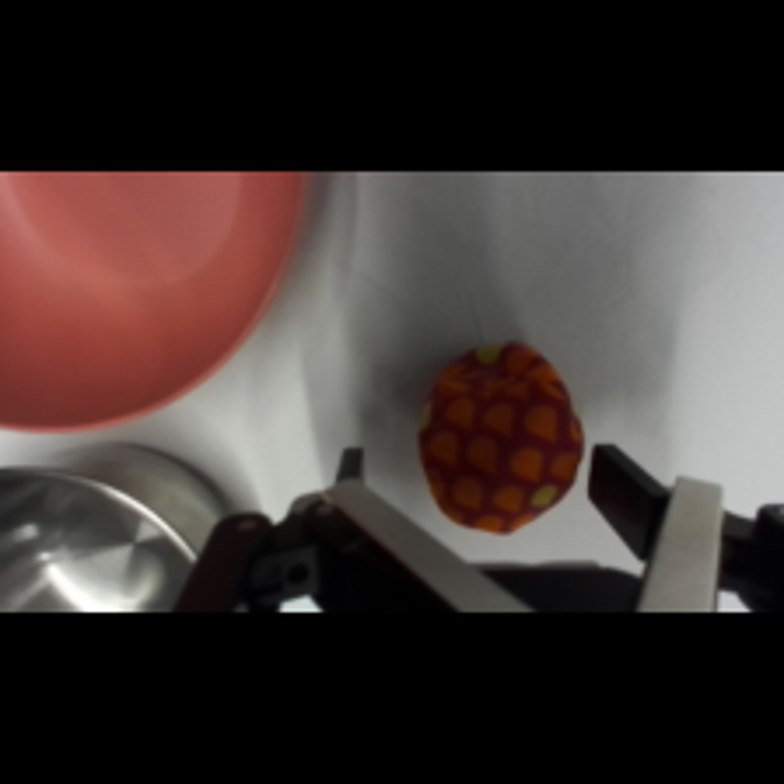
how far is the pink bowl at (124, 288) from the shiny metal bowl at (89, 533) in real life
~4.9 in
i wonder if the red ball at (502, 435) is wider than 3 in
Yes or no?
no
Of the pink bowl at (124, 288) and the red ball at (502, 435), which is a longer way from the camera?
the pink bowl
